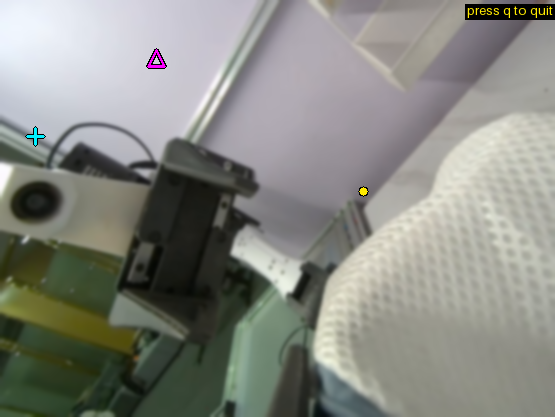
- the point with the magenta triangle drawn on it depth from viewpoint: 56.8 centimeters
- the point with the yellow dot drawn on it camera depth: 70.0 centimeters
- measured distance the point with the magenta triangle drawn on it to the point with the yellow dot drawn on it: 51.7 centimeters
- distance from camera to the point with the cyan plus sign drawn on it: 66.3 centimeters
